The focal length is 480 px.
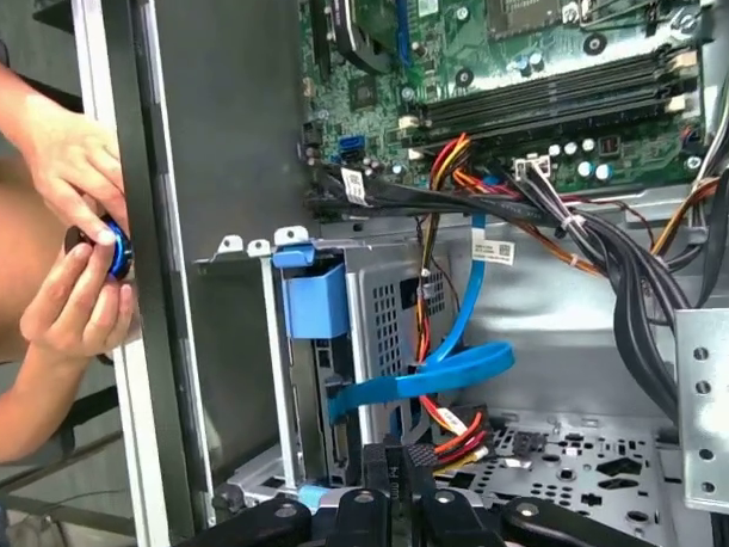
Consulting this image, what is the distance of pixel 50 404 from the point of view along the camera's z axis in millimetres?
554

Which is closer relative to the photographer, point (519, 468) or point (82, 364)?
point (519, 468)

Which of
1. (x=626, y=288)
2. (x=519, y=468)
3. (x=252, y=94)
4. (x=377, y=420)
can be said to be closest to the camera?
(x=626, y=288)

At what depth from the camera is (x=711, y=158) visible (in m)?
0.237

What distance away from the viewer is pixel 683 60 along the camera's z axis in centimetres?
23.2

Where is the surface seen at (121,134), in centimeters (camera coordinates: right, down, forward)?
(-11.3, -6.5, 22.0)

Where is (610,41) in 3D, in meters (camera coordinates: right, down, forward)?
(0.136, -0.129, 0.262)

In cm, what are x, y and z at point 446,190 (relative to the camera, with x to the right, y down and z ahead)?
(4.4, -4.5, 25.6)

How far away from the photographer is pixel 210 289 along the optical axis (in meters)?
0.240

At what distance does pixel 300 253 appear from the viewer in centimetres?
19.4

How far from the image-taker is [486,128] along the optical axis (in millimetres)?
288

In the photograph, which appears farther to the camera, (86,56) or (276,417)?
(86,56)

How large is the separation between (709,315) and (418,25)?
0.845 ft

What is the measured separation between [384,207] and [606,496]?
0.598ft

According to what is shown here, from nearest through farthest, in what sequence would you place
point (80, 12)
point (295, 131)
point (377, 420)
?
1. point (377, 420)
2. point (295, 131)
3. point (80, 12)

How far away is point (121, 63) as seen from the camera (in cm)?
21.7

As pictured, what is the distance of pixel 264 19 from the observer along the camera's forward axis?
0.314 metres

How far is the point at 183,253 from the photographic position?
22.0 cm

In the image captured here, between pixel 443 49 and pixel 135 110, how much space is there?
192 millimetres

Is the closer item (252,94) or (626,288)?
(626,288)

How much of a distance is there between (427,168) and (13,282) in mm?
613

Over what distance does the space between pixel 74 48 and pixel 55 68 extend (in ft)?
0.419

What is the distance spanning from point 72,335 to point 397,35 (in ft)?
1.262
